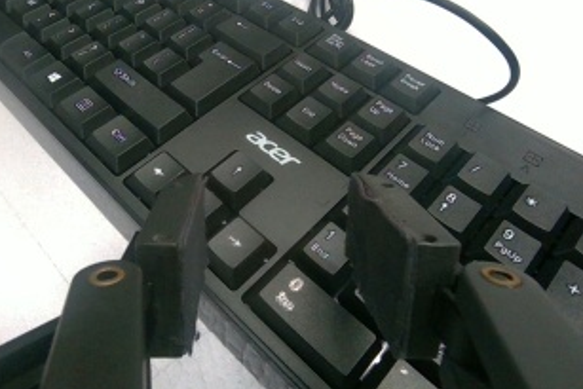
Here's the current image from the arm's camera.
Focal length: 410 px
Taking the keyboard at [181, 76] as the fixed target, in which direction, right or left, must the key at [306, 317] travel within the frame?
Left.
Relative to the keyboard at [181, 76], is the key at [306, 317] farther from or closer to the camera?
Closer.
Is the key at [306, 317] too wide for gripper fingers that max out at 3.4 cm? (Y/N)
N.
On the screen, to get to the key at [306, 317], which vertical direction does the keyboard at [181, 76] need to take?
Down.
